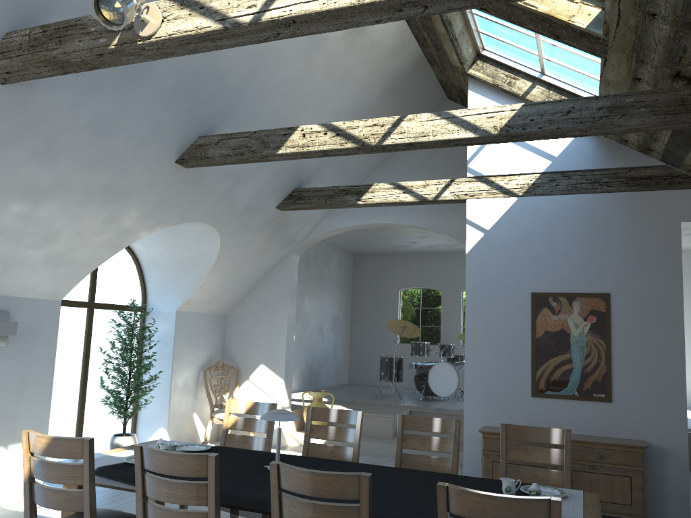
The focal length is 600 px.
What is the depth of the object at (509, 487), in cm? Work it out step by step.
Edges: (500, 480), (520, 480)
True size ~ 10.9 cm
Apparent size = 520 - 500 = 20 px
Depth = focal length * true size / apparent size = 600 * 10.9 / 20 = 327.0 cm
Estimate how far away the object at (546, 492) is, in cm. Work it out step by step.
Edges: (519, 489), (566, 493)
True size ~ 26.1 cm
Apparent size = sqrt((566 - 519)**2 + (493 - 489)**2) = 47 px
Depth = focal length * true size / apparent size = 600 * 26.1 / 47 = 333.2 cm
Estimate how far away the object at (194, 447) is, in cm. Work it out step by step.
Edges: (176, 447), (211, 447)
True size ~ 24.0 cm
Apparent size = 211 - 176 = 35 px
Depth = focal length * true size / apparent size = 600 * 24.0 / 35 = 411.4 cm
